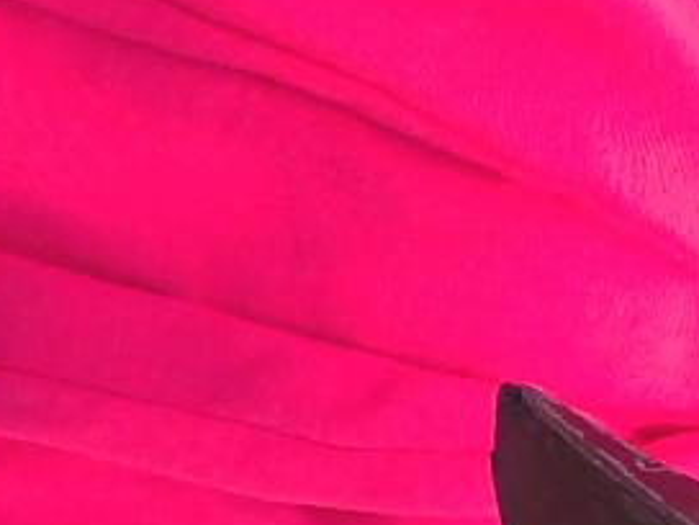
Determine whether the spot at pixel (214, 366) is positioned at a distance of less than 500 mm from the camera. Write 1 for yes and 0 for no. 1
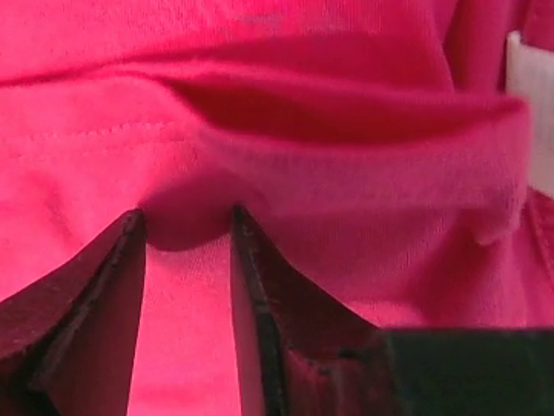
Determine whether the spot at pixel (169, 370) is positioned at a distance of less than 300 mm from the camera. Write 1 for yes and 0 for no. 1
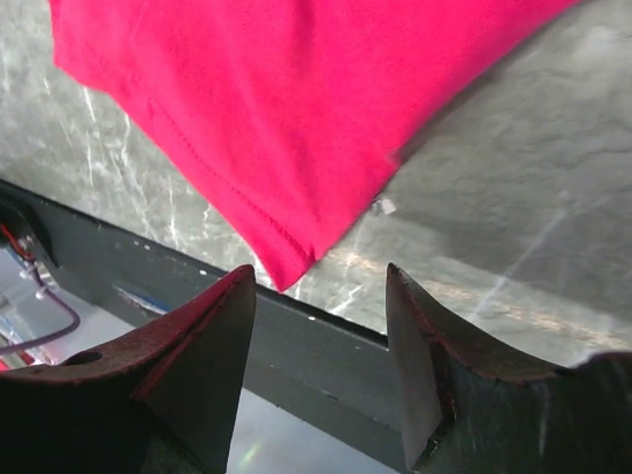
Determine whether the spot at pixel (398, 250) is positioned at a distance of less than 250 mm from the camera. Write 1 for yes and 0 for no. 1
